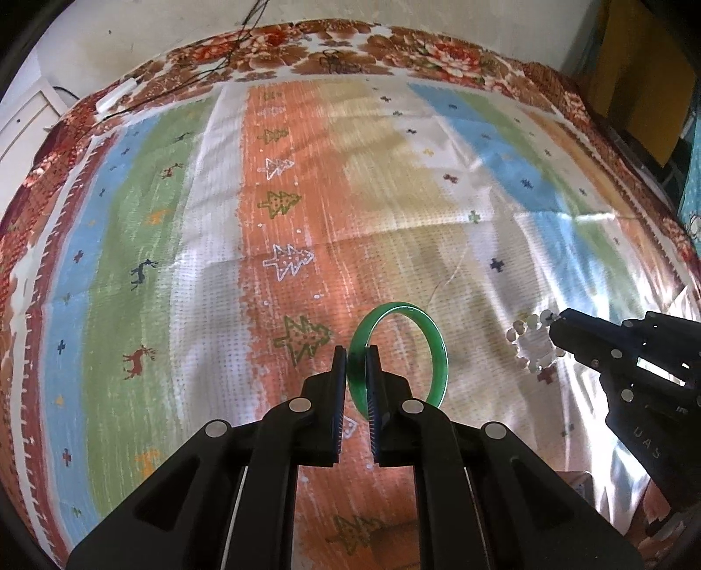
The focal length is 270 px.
### Between point <562, 181> and point <159, 410>, which is nearer the lens?
point <159, 410>

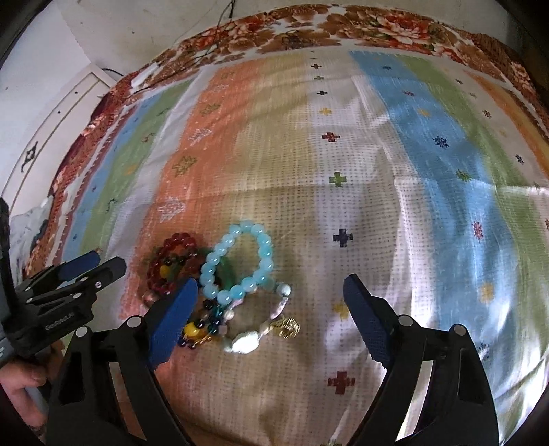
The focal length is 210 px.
### Between point <388, 256> and point <148, 230>, which is nearer the lens?
point <388, 256>

